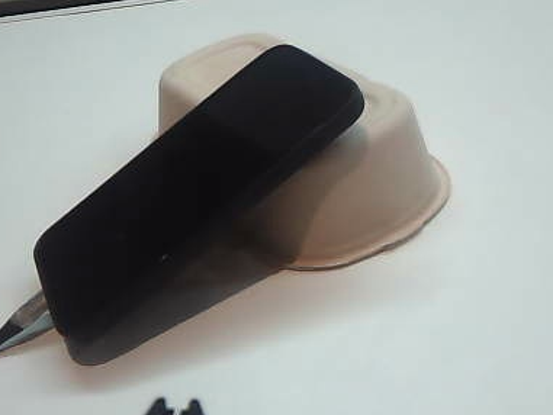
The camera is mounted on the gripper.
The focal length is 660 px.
Q1. What distance is the upturned off-white tray at column 392, row 166 from the camera at? No need to be exact.
A1. 31 centimeters

Q2. distance the upturned off-white tray at column 392, row 166 and the surface at column 148, row 129
No need to be exact.
A2. 19 centimeters

Q3. The surface at column 9, row 380 — depth? No need to be exact.
A3. 28 centimeters

Q4. Which is the more distant of the surface at column 383, row 44 and the black phone at column 205, row 180?
A4. The surface at column 383, row 44

Q5. how far away is the surface at column 383, row 44 from the black phone at column 205, row 180
No need to be exact.
A5. 25 centimeters

Q6. Which of the two, the surface at column 489, row 119 or the surface at column 410, row 279, is further from the camera?
A6. The surface at column 489, row 119

Q7. What is the distance between the camera and the surface at column 261, row 359? No need to be exact.
A7. 27 centimeters

Q8. So how far away from us is the surface at column 148, row 129 in this picture? No need to be exact.
A8. 43 centimeters

